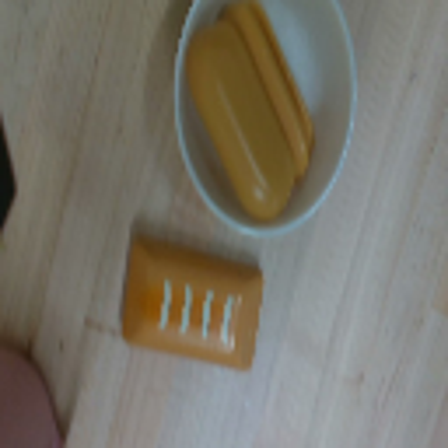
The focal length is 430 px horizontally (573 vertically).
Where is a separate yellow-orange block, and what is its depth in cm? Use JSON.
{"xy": [194, 306], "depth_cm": 29.0}
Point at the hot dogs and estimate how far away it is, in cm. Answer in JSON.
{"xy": [250, 106], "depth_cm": 26.7}
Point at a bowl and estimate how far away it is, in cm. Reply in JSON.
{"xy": [334, 106], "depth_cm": 29.5}
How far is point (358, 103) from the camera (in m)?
0.315
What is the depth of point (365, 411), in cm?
32.9
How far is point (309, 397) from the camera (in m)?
0.326
